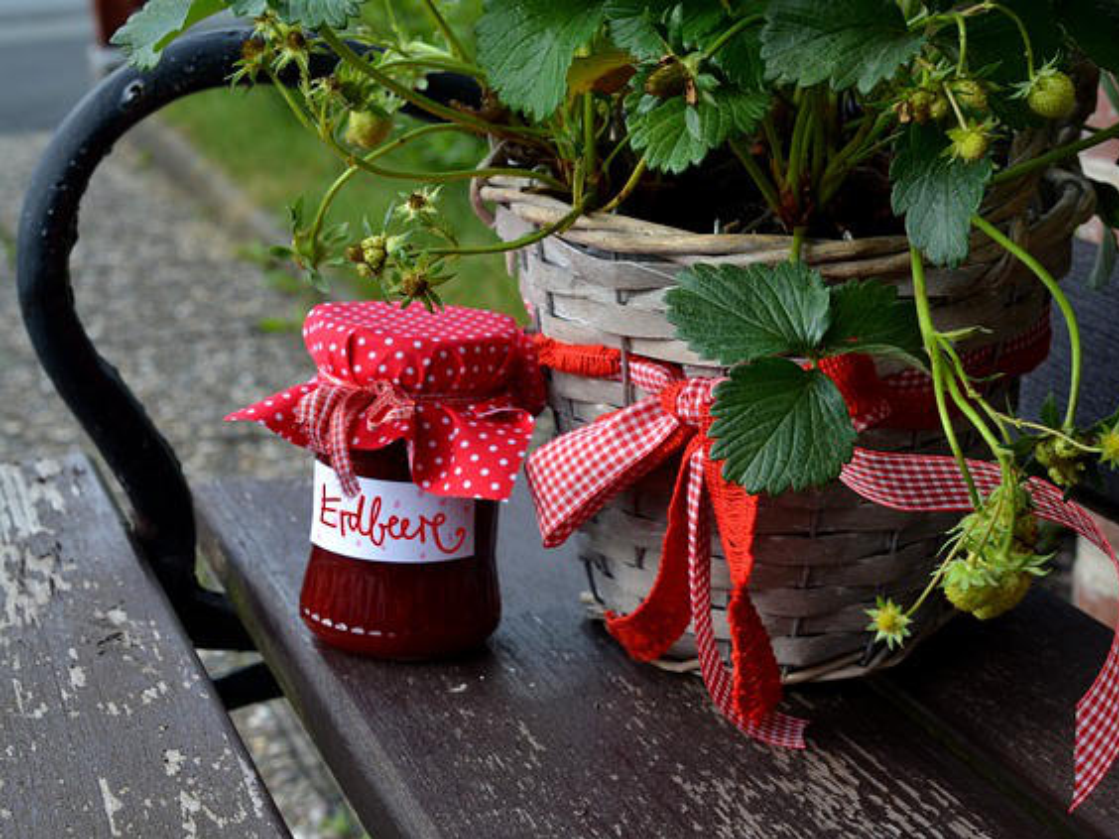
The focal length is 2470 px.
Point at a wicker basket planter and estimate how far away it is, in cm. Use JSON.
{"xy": [800, 526], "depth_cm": 86.4}
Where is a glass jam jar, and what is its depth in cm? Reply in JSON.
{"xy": [407, 469], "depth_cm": 90.7}
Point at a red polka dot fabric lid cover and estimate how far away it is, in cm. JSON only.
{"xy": [421, 377], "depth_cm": 89.4}
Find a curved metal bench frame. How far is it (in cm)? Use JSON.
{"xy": [78, 350], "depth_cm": 98.5}
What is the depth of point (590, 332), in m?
0.867
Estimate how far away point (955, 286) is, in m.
0.824
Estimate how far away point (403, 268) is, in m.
0.808
